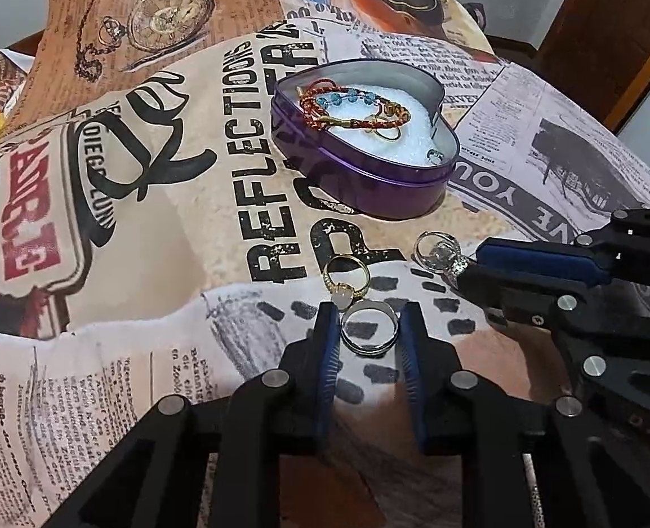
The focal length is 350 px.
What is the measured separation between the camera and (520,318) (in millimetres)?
111

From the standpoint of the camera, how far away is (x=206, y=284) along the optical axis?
12.7 cm

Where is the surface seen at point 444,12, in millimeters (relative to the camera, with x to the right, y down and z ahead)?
(213, -474, 498)

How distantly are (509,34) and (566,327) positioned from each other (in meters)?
2.275

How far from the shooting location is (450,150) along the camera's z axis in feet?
0.502

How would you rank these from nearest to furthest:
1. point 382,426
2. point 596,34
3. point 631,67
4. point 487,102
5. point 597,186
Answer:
point 382,426 < point 597,186 < point 487,102 < point 631,67 < point 596,34

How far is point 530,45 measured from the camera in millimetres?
1603

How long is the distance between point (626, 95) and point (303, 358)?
131.0 cm

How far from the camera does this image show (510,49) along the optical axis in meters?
1.615

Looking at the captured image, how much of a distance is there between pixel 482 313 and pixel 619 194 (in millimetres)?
184

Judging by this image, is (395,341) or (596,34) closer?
(395,341)

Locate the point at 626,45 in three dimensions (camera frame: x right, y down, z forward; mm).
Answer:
(1498, -1076, 970)

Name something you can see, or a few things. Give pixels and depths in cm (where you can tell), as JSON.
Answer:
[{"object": "printed newspaper-pattern cloth", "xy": [145, 202], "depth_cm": 15.5}, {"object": "purple heart-shaped tin", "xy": [386, 190], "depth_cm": 15.2}, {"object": "pale stone", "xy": [346, 277], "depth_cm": 14.0}, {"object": "silver ring", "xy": [368, 327]}, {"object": "crystal ring", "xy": [441, 254]}, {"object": "red bracelet", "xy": [348, 111]}]

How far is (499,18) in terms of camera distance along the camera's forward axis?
143.1cm

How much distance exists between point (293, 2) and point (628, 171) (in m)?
0.435

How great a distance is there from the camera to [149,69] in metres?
0.337

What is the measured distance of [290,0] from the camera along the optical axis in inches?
14.04
